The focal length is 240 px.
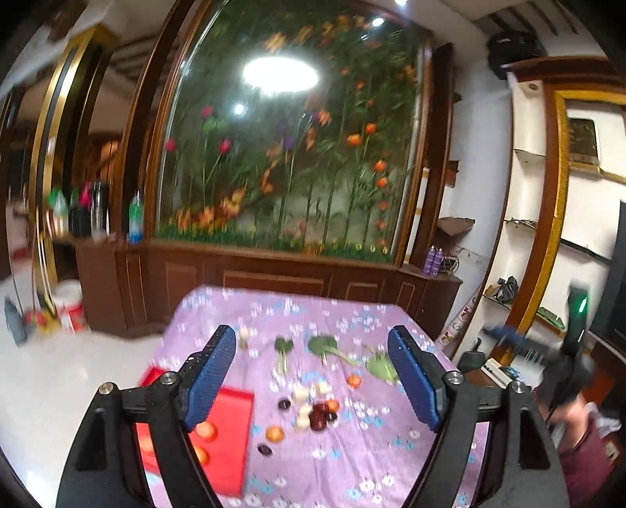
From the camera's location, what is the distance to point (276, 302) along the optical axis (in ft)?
2.89

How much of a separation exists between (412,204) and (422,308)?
0.82 metres

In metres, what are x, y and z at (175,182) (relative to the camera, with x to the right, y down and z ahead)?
(-0.893, -0.532, 1.328)

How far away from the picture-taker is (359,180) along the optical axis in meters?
1.59

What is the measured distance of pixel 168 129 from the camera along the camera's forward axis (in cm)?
118.6

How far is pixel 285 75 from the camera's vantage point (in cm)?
122.1

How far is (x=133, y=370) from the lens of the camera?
1.11 meters

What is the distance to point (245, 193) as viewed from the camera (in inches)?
56.68

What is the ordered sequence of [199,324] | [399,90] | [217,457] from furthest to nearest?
[399,90] > [199,324] > [217,457]

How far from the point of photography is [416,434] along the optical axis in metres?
0.39

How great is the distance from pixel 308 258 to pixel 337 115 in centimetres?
100.1

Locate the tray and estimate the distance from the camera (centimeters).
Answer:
(231, 445), 32.1 centimeters

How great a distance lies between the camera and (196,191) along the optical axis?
1.38 m

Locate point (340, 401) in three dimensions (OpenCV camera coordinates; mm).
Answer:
(66, 317, 485)

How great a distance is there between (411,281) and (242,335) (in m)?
1.45

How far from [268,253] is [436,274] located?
1.27 m

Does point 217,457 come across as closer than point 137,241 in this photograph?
Yes

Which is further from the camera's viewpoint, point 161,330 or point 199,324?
point 161,330
